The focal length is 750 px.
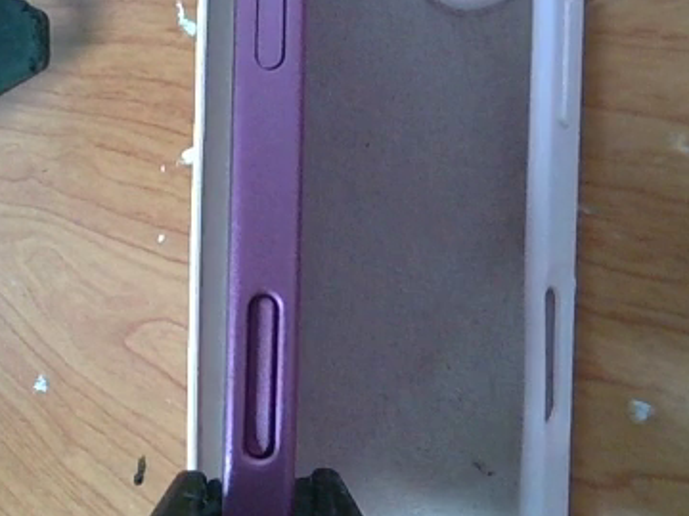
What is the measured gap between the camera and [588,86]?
0.114 metres

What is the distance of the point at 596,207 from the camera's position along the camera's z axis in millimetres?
114

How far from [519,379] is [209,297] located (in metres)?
0.068

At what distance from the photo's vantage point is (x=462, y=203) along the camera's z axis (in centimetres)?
12.6

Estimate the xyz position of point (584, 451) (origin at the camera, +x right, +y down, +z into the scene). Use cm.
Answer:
(3.5, 2.9, 11.6)

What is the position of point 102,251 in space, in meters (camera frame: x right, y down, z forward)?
(-0.064, -0.002, 0.191)

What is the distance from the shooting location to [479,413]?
125 millimetres

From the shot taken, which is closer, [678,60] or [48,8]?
[678,60]

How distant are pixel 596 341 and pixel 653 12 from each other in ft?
0.154

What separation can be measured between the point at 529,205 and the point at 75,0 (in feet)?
0.486

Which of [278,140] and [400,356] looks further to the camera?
[400,356]

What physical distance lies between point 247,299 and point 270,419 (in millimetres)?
13

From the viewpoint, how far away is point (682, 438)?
10.8cm

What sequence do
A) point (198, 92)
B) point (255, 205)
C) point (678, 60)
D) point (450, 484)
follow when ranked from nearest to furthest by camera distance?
point (255, 205)
point (678, 60)
point (450, 484)
point (198, 92)

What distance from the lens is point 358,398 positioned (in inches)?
5.49

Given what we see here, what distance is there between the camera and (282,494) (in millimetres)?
77

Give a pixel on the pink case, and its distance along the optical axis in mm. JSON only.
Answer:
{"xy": [479, 268], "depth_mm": 125}

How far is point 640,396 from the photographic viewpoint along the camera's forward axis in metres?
0.111
